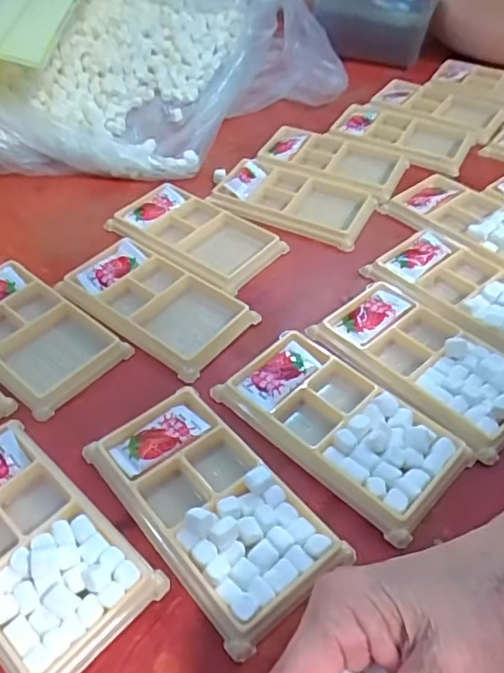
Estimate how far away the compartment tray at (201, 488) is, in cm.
29.6
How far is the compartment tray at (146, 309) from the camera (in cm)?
40.6
